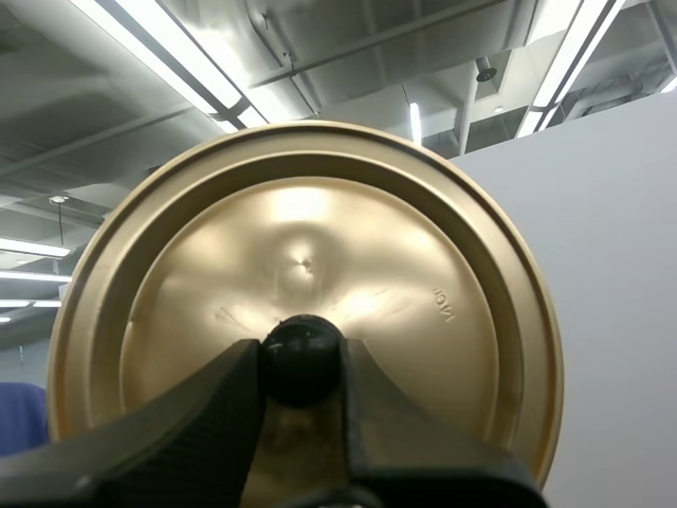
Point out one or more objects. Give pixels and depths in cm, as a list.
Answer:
- lid (308, 234): 14.9 cm

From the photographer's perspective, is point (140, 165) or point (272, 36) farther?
point (140, 165)

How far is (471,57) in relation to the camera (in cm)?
230.0

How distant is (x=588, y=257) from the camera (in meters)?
0.400

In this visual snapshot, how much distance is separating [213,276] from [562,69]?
2.667 meters

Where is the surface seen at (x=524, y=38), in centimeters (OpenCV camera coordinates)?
(96.9, -116.9, 221.9)

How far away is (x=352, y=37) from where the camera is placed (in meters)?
2.044

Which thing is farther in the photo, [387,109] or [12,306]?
[12,306]

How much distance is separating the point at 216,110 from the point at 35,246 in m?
2.698

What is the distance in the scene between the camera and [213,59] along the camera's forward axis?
5.493 feet

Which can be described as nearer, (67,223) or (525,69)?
(525,69)

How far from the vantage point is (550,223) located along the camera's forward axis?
1.346 feet

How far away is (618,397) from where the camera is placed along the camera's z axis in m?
0.385

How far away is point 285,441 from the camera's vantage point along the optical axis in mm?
129

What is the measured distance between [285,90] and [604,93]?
9.219ft

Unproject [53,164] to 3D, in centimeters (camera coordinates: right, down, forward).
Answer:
(-189.7, -57.4, 263.8)

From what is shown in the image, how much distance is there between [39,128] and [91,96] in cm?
44.3

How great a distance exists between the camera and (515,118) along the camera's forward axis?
11.621 ft
